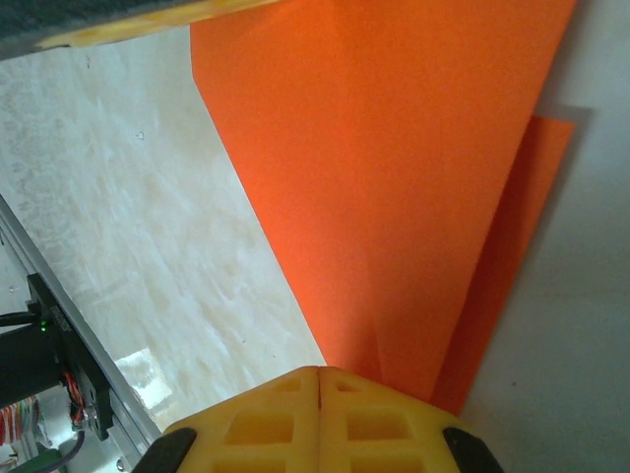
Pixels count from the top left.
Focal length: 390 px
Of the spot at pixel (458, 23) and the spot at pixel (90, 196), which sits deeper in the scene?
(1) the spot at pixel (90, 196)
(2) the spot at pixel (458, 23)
(1) the spot at pixel (90, 196)

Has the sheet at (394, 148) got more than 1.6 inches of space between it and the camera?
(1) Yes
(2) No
(1) Yes

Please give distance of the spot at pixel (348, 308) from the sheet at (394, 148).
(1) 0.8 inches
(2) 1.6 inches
(2) 1.6 inches

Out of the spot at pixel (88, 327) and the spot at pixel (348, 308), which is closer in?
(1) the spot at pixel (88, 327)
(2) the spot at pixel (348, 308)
(2) the spot at pixel (348, 308)

